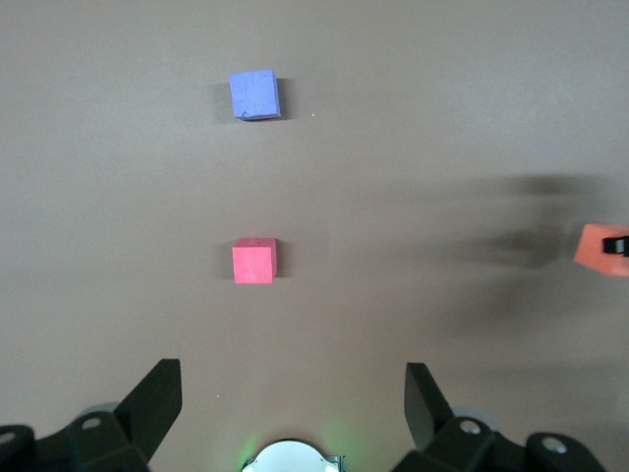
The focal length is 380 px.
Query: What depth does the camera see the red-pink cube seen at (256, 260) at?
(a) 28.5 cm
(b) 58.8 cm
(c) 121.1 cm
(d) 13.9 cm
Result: b
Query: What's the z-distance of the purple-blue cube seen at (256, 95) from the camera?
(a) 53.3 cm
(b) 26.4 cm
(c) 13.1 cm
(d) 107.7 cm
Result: a
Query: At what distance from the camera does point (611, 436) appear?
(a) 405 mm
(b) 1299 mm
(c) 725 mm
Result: c
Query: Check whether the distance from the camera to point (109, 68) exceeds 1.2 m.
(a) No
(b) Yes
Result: a
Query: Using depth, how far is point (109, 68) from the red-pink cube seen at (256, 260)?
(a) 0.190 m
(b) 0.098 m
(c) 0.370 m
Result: c
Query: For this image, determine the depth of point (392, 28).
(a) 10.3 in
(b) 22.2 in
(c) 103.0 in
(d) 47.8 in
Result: b
